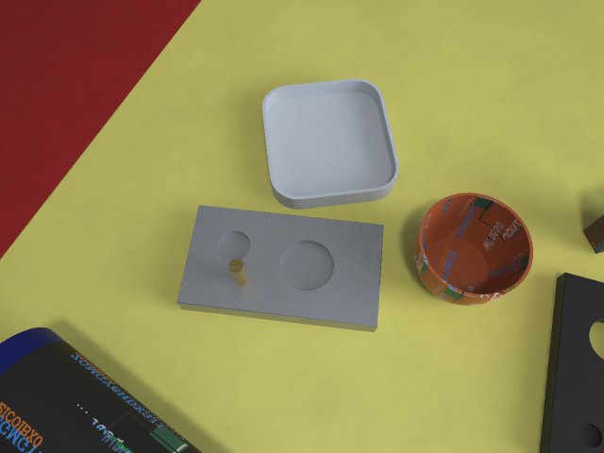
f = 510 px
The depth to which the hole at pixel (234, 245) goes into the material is 5 mm.
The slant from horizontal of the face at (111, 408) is 49°.
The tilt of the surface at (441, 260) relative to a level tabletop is 0°.
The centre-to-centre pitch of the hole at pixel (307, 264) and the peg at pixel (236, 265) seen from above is 46 mm.
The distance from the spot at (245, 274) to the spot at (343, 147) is 135 mm.
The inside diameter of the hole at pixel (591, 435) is 13 mm.
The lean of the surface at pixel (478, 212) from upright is 8°.
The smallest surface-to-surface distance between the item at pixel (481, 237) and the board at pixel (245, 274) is 22 mm.
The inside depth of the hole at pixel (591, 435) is 3 mm.
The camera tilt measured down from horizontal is 66°.
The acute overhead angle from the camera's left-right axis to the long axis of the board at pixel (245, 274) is 7°.
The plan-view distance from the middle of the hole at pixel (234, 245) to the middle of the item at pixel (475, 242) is 155 mm.
